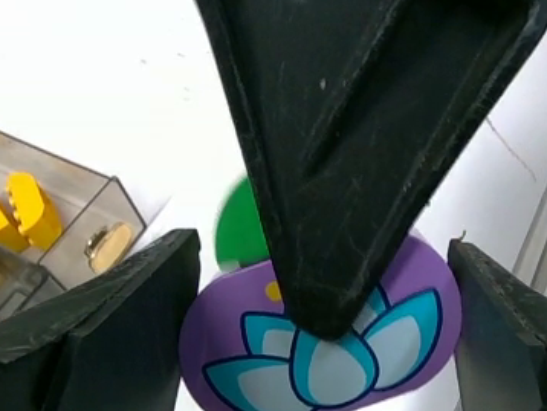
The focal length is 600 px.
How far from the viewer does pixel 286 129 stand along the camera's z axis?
4.50 inches

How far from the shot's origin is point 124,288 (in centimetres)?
10.7

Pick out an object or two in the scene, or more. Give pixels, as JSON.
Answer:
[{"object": "containers", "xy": [87, 199]}]

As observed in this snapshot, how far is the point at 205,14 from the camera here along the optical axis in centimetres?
10.8

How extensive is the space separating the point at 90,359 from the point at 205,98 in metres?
0.492

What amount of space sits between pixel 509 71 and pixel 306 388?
7.5cm

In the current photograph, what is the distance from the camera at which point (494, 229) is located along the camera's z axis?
0.428 metres

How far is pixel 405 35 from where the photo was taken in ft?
0.343

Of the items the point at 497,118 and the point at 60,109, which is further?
the point at 60,109

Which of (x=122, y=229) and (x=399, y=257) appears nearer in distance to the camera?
(x=399, y=257)

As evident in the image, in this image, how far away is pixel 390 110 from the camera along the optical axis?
109 mm

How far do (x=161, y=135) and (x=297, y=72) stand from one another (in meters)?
0.448

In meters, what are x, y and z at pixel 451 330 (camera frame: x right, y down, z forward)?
(0.037, 0.026, 0.123)

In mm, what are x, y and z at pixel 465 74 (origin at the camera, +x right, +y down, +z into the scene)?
(34, -24, 104)

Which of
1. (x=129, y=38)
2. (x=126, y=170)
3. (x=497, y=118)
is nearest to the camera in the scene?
(x=497, y=118)

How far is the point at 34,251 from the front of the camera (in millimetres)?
491

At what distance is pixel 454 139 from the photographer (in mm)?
108

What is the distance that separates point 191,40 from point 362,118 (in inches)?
21.13
